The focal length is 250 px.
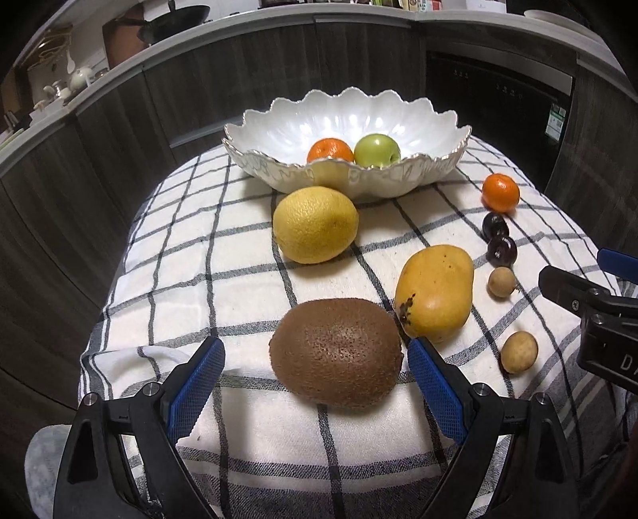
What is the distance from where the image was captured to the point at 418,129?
282mm

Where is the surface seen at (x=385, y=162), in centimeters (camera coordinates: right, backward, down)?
(6.8, -21.6, -10.7)

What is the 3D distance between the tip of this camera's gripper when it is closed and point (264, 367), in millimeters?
38

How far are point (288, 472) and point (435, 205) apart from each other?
0.250 meters

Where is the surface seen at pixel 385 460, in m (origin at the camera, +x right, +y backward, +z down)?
(0.035, -0.095, 0.096)

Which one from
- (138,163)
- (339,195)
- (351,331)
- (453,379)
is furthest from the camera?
(138,163)

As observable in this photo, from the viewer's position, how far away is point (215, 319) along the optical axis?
0.161m

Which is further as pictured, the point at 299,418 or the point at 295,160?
the point at 295,160

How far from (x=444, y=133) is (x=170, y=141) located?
0.889 m

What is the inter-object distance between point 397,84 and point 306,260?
36.37 inches

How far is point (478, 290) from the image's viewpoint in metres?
0.154

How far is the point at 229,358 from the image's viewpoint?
141 millimetres

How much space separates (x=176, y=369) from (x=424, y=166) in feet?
0.647

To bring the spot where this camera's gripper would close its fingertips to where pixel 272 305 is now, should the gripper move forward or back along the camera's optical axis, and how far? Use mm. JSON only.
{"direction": "forward", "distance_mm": 35}

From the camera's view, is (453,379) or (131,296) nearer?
(453,379)

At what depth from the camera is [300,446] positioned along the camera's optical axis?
10.4 cm

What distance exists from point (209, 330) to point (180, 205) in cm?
19.4

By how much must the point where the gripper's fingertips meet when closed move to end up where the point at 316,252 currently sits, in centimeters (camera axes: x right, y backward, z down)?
(0.0, -3.0, -4.7)

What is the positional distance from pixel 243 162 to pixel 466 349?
0.235 m

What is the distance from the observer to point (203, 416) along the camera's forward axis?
4.53 inches

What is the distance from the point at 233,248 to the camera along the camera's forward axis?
0.674 feet

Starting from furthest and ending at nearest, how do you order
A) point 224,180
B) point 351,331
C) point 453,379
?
point 224,180 → point 351,331 → point 453,379

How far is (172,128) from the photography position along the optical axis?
660mm

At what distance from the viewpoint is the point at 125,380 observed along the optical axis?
12.5cm

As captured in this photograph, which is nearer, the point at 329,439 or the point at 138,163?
the point at 329,439

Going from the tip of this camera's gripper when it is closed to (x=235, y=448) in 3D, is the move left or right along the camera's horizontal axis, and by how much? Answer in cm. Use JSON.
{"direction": "left", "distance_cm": 4.4}

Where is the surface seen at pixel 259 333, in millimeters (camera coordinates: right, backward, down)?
(-36, -152, 40)
